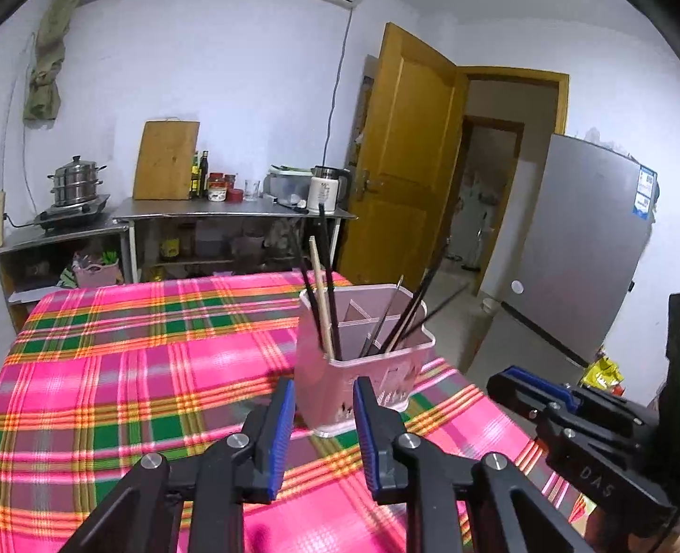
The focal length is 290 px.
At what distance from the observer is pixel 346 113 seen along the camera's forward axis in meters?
1.705

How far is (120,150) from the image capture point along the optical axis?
109.9 centimetres

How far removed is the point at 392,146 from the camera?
5.126 feet

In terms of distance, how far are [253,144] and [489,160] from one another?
9.483 ft

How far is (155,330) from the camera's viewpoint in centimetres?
39.1

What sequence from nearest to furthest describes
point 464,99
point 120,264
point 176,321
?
point 176,321
point 120,264
point 464,99

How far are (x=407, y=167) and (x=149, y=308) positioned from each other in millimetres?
1639

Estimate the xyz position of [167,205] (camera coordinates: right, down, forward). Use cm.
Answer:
(-79.7, -35.5, 116.1)

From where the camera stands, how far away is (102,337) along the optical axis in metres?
0.339

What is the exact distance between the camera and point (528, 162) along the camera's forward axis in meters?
2.293

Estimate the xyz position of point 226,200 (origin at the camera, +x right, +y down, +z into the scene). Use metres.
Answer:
(-0.600, -0.419, 1.433)

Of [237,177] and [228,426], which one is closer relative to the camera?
[228,426]

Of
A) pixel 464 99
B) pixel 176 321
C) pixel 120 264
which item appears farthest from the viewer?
pixel 464 99

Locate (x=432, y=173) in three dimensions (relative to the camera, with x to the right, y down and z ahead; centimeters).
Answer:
(63.0, -71.5, 183.4)

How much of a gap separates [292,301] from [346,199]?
0.985 meters

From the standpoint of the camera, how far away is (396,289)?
385mm

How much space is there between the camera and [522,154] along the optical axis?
232.8 cm

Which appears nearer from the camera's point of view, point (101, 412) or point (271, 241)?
point (101, 412)

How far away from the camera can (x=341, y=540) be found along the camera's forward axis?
0.584ft

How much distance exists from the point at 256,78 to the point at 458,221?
301.7 centimetres

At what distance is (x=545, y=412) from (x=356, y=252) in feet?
5.386

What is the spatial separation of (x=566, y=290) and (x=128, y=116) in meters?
2.146
